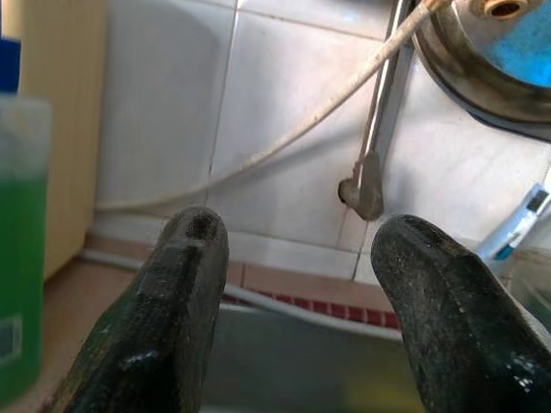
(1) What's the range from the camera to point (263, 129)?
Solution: 42.3 cm
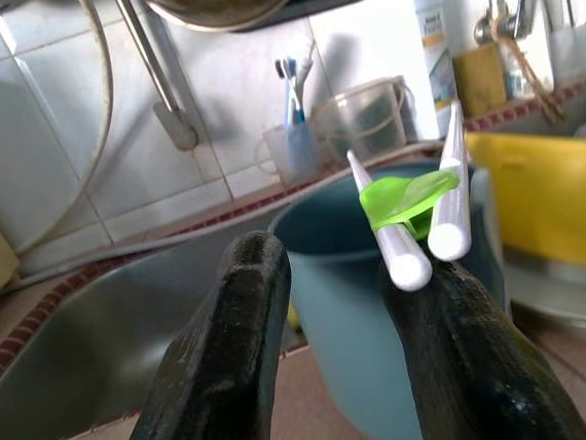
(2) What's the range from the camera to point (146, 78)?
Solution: 55.0 cm
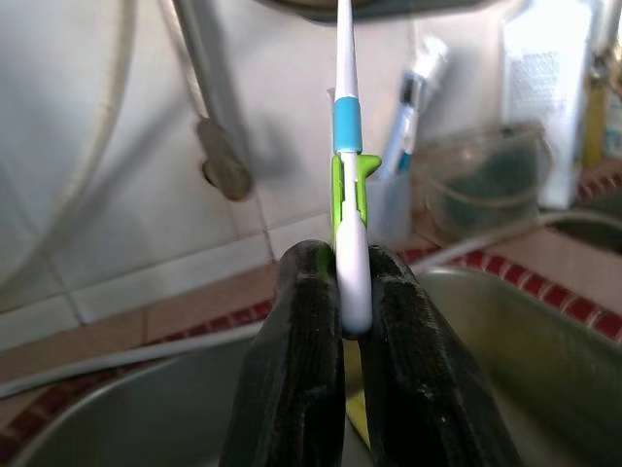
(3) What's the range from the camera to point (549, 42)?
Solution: 34.2 cm
